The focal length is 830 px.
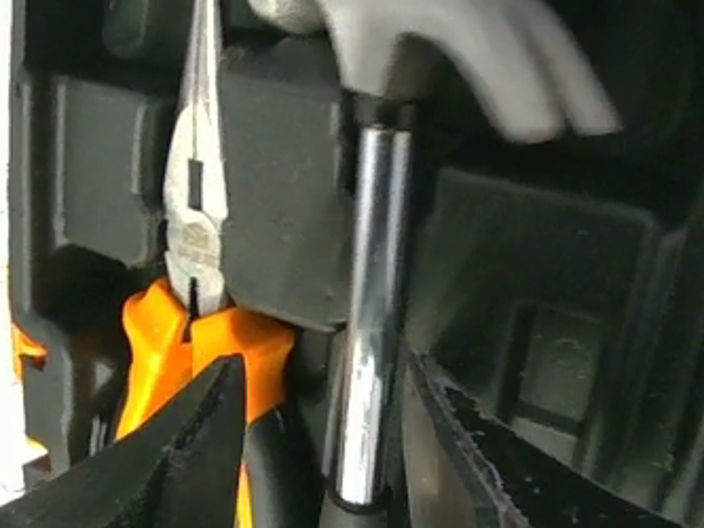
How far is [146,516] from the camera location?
79 mm

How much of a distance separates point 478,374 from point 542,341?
0.043 feet

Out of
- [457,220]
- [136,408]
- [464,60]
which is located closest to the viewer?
[464,60]

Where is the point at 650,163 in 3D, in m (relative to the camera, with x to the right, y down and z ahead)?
(0.047, -0.016, 0.132)

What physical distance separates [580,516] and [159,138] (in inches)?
4.89

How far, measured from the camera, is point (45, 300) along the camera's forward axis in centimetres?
19.4

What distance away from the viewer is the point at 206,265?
0.578 ft

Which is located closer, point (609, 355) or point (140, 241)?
point (609, 355)

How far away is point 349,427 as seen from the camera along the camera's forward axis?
15.9cm

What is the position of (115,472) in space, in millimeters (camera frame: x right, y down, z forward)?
(-26, 23, 90)

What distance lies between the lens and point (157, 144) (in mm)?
173

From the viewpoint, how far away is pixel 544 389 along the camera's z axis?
0.15 m

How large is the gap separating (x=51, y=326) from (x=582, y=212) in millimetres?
126

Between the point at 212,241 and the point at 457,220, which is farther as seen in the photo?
the point at 212,241

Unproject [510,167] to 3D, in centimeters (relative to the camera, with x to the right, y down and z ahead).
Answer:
(2.6, -1.6, 13.8)

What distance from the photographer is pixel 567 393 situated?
145mm

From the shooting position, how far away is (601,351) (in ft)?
0.45

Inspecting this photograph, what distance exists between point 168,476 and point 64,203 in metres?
0.11

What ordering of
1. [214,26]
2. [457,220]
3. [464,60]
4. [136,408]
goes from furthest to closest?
1. [136,408]
2. [214,26]
3. [457,220]
4. [464,60]

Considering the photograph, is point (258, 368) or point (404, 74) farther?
point (258, 368)

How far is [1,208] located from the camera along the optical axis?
9.53 inches

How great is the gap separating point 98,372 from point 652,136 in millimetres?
135

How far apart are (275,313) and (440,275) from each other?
3.8 cm
